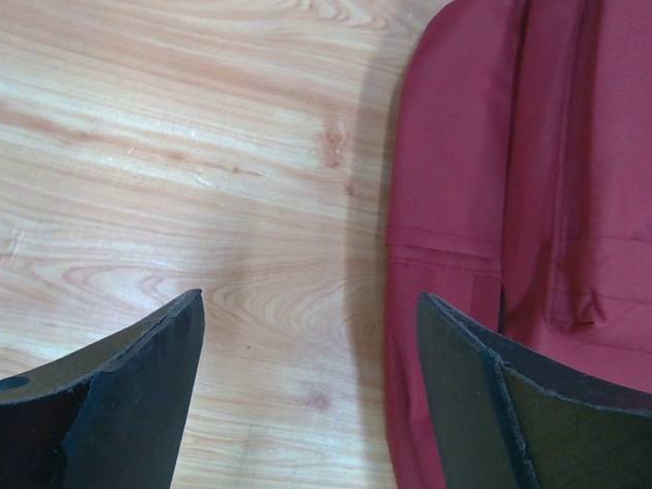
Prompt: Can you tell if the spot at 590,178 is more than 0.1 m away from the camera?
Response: yes

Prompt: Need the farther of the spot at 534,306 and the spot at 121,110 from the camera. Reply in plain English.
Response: It would be the spot at 121,110.

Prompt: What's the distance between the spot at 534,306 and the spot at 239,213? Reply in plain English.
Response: Estimated: 0.179 m.

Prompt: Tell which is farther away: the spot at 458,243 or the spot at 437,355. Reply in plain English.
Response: The spot at 458,243, it's more distant.

